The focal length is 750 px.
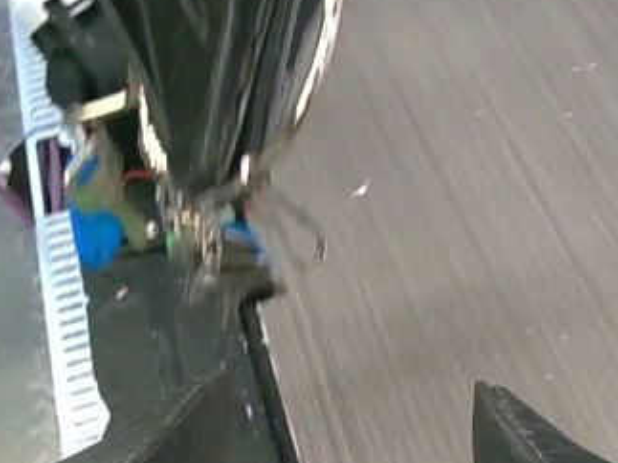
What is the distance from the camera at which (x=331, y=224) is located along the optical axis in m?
0.559

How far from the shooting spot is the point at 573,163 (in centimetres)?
58.3

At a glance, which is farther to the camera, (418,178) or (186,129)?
(418,178)

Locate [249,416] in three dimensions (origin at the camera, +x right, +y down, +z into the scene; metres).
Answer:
(-0.037, 0.118, 0.473)

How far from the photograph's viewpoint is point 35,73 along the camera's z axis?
2.162ft

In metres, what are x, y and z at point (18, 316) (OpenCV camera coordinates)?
(-0.198, 0.059, 0.523)

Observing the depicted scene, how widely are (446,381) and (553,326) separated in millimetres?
87

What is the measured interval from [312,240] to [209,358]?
11.7cm

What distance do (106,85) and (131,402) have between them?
0.650 ft

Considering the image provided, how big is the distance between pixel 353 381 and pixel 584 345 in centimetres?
15.8

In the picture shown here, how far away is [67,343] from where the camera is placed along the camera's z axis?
0.508 meters

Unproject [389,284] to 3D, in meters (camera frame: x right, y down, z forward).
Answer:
(0.057, 0.038, 0.526)

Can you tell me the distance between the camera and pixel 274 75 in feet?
0.613

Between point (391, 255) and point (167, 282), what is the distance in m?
0.159

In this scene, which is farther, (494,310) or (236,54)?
(494,310)

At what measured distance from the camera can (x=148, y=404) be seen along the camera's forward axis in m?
0.479

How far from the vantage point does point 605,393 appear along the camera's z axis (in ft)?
1.536

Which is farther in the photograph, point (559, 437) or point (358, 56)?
point (358, 56)

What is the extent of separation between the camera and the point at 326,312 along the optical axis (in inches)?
20.26

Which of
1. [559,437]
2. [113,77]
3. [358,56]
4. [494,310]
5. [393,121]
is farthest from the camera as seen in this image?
[358,56]

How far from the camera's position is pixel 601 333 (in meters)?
0.494

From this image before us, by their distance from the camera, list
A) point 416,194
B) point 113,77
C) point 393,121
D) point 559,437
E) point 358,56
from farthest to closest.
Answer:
point 358,56 → point 393,121 → point 416,194 → point 113,77 → point 559,437

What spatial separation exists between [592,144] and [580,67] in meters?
0.088
